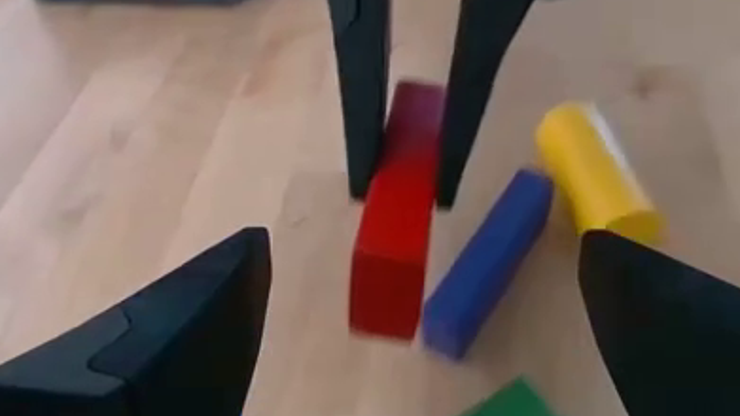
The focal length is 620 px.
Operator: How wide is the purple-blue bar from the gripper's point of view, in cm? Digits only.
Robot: 2
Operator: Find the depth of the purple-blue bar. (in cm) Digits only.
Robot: 22
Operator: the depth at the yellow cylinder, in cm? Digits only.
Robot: 23
